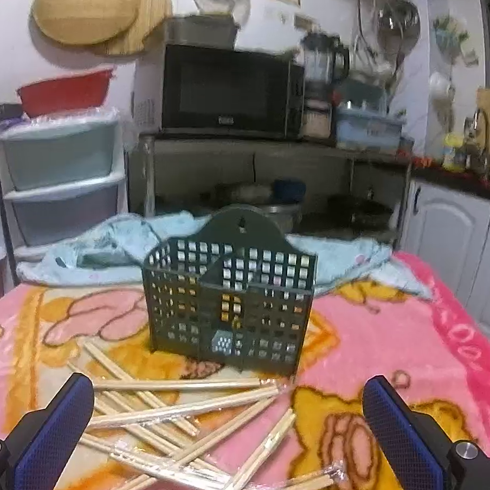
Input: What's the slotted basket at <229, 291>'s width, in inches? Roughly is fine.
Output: 7
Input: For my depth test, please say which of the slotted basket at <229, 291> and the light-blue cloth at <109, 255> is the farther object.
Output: light-blue cloth
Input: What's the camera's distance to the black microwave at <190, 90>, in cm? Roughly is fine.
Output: 77
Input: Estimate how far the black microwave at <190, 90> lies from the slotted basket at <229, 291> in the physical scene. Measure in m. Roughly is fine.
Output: 0.70
